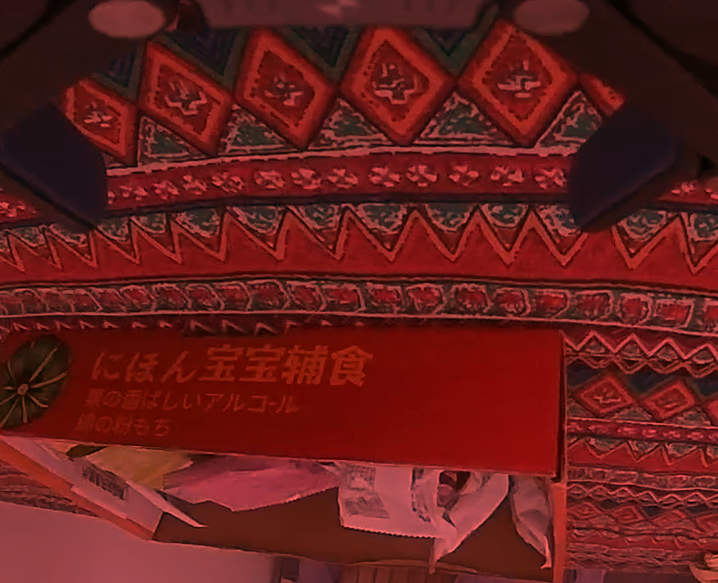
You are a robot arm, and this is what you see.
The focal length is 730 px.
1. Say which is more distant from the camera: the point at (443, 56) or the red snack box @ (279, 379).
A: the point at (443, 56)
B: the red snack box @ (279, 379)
B: the red snack box @ (279, 379)
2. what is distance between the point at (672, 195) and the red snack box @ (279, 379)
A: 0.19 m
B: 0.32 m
A: 0.19 m
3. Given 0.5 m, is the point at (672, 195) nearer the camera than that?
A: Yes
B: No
A: Yes
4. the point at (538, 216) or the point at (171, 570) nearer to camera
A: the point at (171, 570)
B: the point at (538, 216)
B: the point at (538, 216)
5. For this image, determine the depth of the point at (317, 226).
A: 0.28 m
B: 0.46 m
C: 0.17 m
A: 0.28 m
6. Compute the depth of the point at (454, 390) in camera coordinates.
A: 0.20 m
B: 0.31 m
B: 0.31 m
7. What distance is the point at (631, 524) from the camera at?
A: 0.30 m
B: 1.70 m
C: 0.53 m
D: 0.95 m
C: 0.53 m
